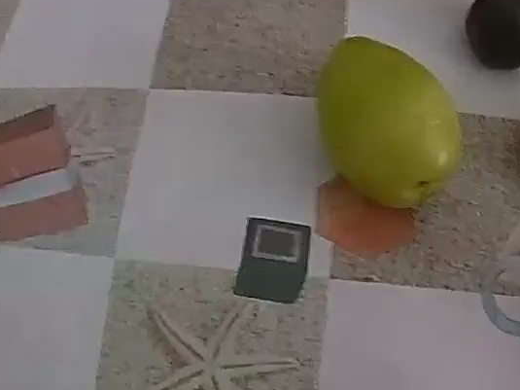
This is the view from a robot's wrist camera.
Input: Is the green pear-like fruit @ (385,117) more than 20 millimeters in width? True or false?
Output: true
